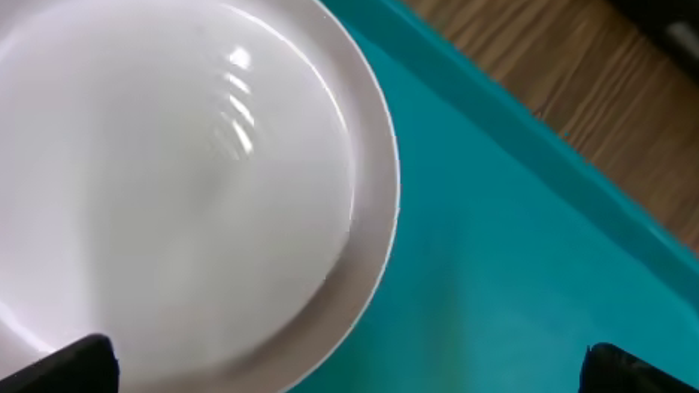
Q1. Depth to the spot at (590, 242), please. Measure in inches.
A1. 9.2 in

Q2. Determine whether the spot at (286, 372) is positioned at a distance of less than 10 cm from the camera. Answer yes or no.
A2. no

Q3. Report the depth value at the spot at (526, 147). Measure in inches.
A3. 8.6 in

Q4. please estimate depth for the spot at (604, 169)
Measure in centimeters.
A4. 23.4 cm

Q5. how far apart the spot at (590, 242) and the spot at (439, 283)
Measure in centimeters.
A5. 7.7 cm

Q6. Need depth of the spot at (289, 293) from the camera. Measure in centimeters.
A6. 20.2 cm

